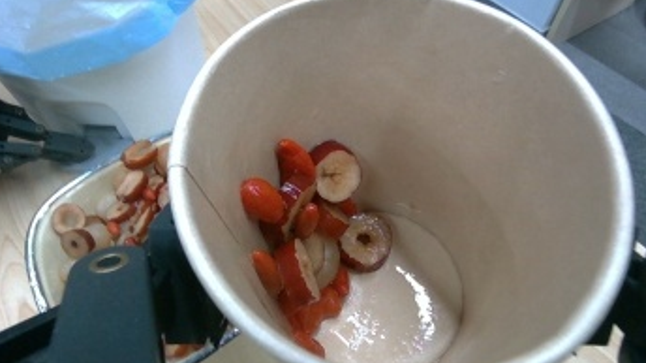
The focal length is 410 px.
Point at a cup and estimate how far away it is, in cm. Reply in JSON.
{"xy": [464, 115], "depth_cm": 11.6}
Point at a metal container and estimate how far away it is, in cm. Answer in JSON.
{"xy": [53, 252], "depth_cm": 22.6}
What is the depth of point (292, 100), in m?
0.12
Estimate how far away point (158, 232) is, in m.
0.07
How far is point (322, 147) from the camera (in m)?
0.14
